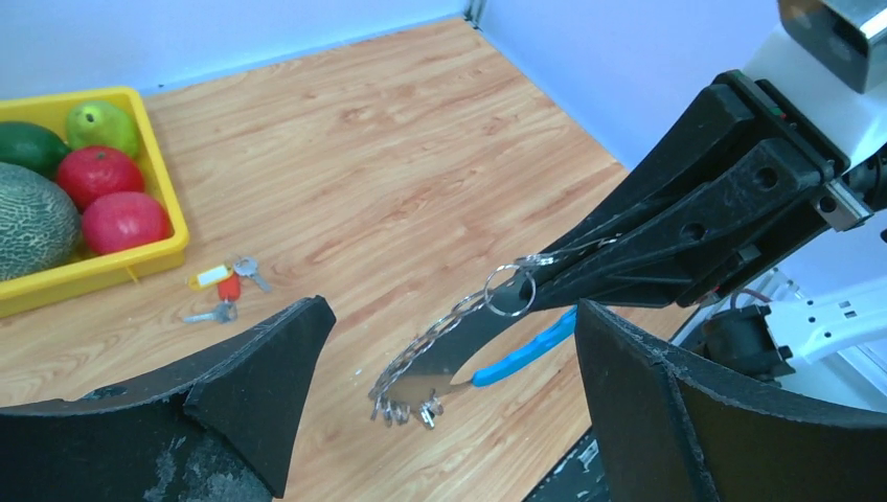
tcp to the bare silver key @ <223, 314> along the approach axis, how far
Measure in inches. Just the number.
7.0
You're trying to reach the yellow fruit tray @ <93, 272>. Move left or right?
left
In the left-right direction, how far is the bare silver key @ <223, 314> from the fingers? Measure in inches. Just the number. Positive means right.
-9.8
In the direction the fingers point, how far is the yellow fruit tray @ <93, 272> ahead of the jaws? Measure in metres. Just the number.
0.174
